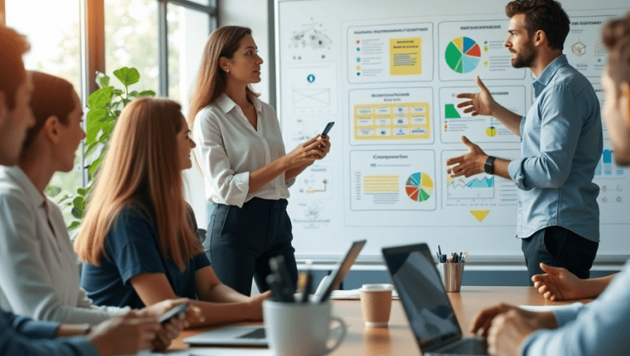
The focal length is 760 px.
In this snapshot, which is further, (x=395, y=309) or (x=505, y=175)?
(x=505, y=175)

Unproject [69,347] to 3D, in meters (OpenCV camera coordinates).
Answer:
(-0.39, 0.27, 1.22)

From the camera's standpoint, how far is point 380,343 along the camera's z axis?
1.56 m

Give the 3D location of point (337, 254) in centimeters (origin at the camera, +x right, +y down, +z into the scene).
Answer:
(13, 45, 452)

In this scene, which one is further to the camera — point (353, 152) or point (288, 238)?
point (353, 152)

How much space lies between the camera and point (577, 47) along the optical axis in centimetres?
417

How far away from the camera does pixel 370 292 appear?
1763 mm

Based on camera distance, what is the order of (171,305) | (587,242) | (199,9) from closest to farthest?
(171,305) → (587,242) → (199,9)

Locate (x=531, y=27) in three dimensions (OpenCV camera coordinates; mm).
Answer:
(865, -605, 3021)

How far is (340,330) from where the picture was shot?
1.34m

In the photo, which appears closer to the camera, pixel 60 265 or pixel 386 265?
pixel 386 265

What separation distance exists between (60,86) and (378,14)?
2976 mm

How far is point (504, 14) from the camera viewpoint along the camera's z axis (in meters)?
4.25

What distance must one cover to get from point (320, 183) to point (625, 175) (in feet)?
5.68

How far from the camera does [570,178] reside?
2853 mm

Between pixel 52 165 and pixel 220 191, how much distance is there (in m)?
1.28

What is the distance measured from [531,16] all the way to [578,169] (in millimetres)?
646

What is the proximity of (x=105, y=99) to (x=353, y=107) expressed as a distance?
1.49m

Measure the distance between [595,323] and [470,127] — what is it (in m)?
3.38

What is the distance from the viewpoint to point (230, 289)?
7.17 ft

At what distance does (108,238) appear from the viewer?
193cm

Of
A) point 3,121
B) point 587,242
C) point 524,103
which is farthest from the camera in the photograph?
point 524,103

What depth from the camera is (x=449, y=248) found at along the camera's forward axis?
14.4 feet
